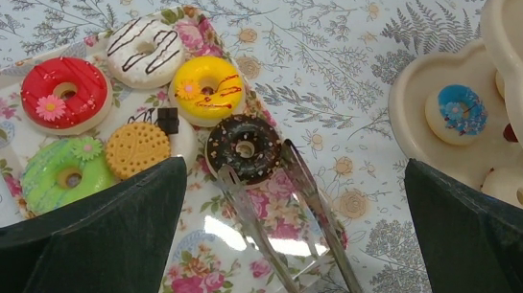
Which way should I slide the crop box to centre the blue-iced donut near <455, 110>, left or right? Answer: right
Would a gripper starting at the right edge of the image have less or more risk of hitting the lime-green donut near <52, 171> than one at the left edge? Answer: less
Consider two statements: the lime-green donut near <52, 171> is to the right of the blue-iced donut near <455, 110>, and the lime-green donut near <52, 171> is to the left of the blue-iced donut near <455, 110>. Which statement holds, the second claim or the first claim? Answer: the second claim
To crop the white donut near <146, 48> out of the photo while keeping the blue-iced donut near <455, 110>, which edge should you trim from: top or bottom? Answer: top
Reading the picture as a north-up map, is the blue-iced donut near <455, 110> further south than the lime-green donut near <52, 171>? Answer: no
